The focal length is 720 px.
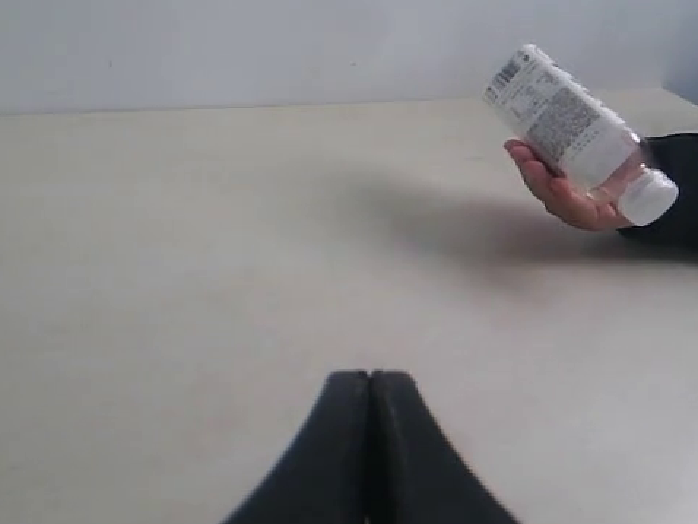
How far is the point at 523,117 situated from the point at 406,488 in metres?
0.460

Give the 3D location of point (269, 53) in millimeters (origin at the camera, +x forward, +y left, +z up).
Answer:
(691, 77, 202)

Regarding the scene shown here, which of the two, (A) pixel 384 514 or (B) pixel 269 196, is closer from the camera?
(A) pixel 384 514

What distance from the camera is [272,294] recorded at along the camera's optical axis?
47.2cm

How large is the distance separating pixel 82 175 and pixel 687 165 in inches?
18.59

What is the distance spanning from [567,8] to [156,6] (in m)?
0.483

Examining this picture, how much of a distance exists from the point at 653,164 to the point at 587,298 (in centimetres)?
12.1

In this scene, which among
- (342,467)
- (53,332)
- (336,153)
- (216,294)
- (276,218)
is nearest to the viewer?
(342,467)

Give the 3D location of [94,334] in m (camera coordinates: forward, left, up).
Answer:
(0.411, 0.143, -0.041)

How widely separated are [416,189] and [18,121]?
33.8cm

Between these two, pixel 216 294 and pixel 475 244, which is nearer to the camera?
pixel 216 294

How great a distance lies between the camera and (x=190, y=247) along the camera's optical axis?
0.498 metres

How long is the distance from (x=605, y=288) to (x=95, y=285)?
36.9 centimetres

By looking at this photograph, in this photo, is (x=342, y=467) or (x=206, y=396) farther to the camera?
(x=206, y=396)

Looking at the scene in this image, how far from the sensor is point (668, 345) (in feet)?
1.664

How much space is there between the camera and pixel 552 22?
2.752 feet

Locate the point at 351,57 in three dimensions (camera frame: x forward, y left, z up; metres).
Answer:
(0.740, -0.002, 0.213)

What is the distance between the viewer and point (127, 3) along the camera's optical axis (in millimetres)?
600

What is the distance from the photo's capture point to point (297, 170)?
2.044ft

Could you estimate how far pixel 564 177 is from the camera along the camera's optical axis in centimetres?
50.3

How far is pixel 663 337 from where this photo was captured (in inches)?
20.26

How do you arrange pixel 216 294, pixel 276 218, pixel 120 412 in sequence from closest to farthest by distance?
pixel 120 412
pixel 216 294
pixel 276 218

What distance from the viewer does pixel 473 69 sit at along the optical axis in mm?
830
